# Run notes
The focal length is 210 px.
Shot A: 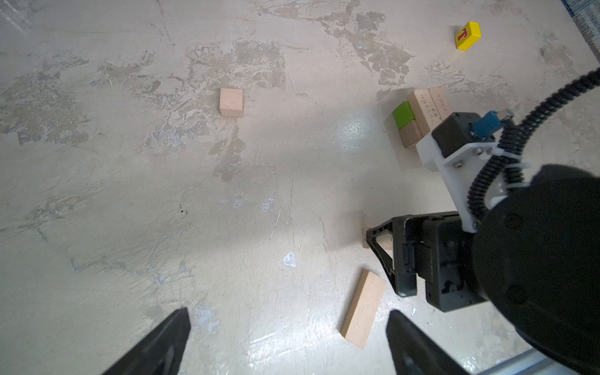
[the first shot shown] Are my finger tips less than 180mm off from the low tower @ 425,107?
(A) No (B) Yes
A

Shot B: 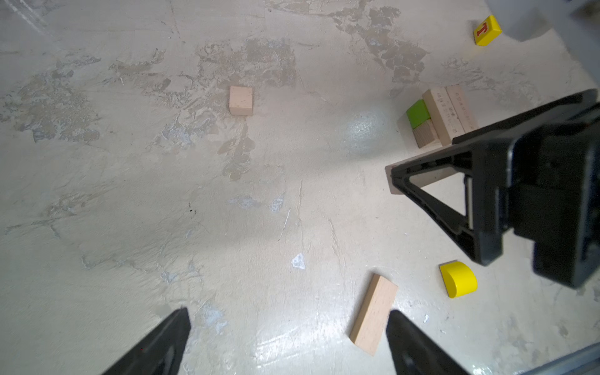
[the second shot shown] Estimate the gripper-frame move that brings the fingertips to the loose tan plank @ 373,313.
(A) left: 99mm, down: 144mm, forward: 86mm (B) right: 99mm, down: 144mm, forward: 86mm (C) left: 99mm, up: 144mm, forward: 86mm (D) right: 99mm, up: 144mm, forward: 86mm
B

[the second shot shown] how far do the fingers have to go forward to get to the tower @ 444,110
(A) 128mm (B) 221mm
B

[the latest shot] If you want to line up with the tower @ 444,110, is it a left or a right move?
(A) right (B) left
A

